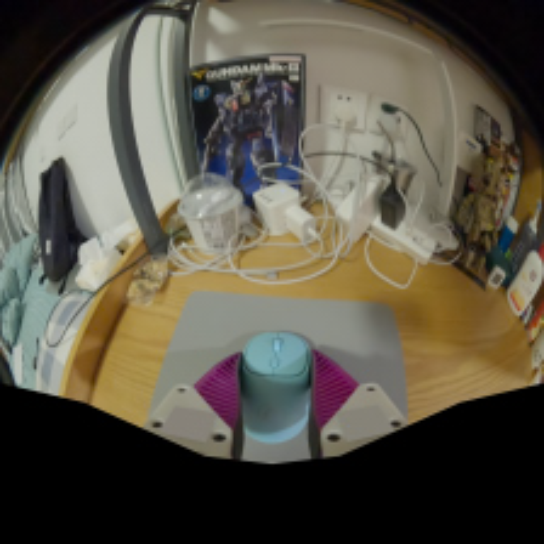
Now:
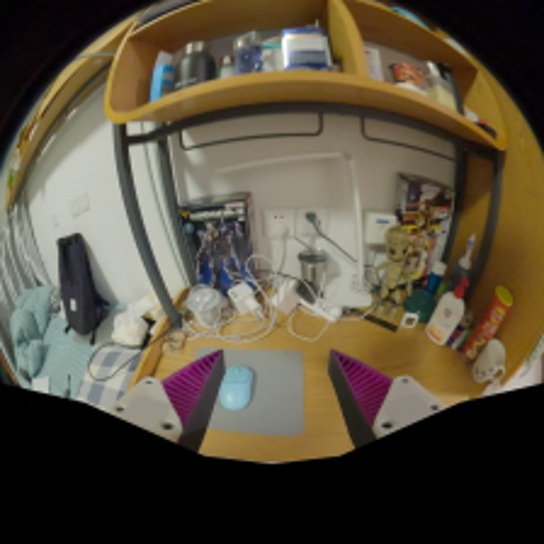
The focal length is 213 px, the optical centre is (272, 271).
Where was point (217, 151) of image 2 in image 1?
[259, 21]
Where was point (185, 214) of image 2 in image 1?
[199, 74]
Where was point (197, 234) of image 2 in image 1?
[215, 100]
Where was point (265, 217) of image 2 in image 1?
[324, 95]
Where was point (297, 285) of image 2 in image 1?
[383, 189]
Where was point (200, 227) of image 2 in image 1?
[221, 89]
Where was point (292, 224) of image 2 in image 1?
[362, 113]
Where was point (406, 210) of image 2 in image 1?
[491, 142]
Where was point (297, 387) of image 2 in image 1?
[394, 377]
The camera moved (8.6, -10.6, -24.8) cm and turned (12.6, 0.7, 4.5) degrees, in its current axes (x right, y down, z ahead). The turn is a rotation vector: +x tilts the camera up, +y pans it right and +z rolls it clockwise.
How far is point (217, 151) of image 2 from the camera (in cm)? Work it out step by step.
In image 1: (259, 21)
Lens distortion: too large to triangulate
Depth ≈ 49.2 cm
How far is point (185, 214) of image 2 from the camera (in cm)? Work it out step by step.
In image 1: (199, 74)
Lens distortion: too large to triangulate
Depth ≈ 51.7 cm
